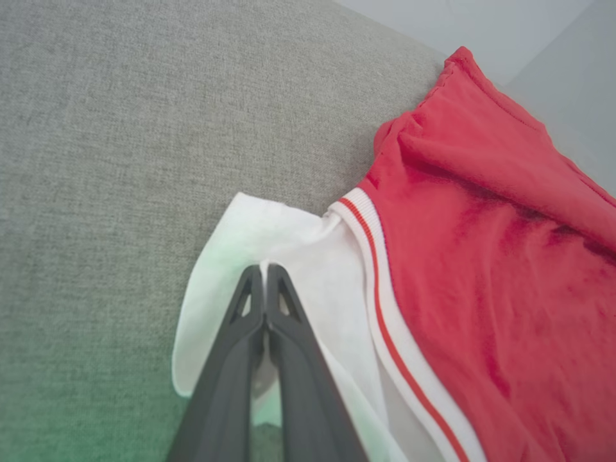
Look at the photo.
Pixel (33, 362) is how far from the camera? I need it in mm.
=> 78 mm
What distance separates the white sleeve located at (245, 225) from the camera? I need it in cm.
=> 11.4 cm
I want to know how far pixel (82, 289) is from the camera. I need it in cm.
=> 8.9 cm
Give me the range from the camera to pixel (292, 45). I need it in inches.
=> 7.7 in
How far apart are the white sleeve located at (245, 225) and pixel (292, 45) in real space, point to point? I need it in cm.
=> 14.1 cm
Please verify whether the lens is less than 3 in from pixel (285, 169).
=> no
